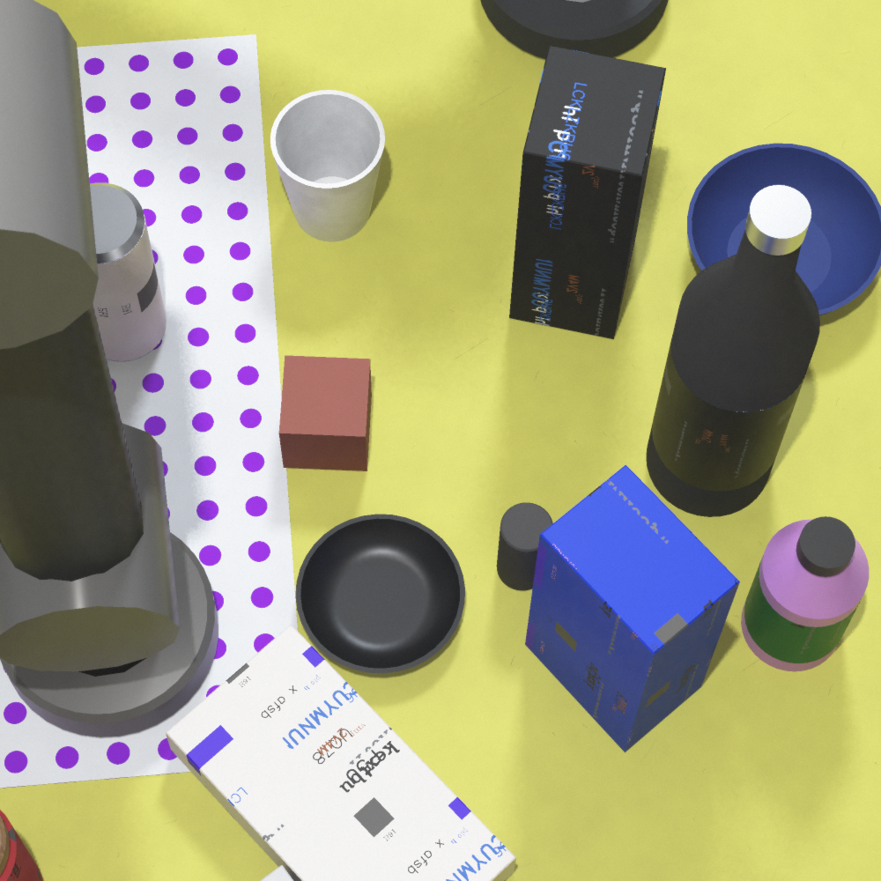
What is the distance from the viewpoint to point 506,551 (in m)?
1.311

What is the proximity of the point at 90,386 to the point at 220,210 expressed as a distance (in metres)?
0.477

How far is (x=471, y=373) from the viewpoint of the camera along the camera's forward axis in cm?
141.5

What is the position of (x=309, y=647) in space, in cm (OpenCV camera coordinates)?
(-7.4, 11.8, 130.2)

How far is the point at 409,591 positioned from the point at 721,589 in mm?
243

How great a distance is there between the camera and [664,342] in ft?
4.676

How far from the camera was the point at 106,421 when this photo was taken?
1.043m

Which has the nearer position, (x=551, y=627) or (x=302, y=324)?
(x=551, y=627)

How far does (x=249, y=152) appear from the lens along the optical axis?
1.477m

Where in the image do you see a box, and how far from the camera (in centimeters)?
[582,189], 127.1 centimeters

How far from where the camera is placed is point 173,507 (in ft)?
4.511

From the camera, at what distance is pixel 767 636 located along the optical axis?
1306mm

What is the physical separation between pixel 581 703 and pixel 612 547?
6.81 inches

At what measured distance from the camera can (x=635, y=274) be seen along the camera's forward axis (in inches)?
56.88

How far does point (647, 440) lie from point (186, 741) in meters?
0.339

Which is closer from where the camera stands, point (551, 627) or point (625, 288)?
point (551, 627)

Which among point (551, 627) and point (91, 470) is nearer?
point (91, 470)

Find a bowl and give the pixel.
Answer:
(832, 228)

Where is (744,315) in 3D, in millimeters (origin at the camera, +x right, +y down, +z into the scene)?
(156, -64, 1179)
